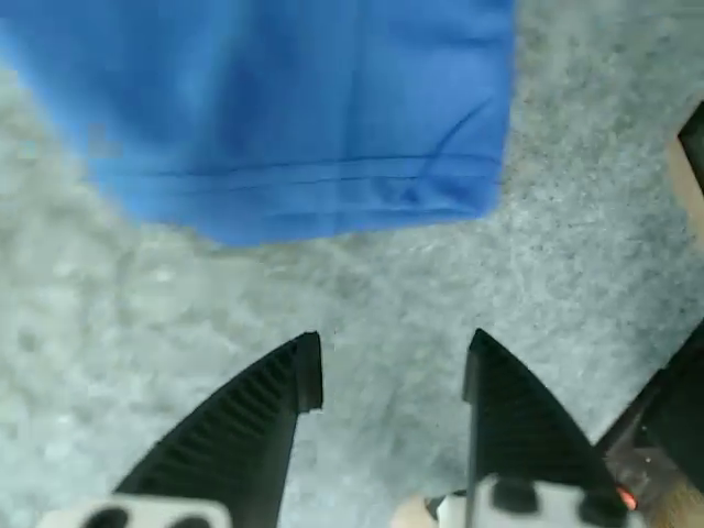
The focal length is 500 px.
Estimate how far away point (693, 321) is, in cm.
18.9
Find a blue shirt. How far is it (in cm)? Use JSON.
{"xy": [297, 98], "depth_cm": 16.8}
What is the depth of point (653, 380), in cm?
19.6
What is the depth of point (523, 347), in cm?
19.4
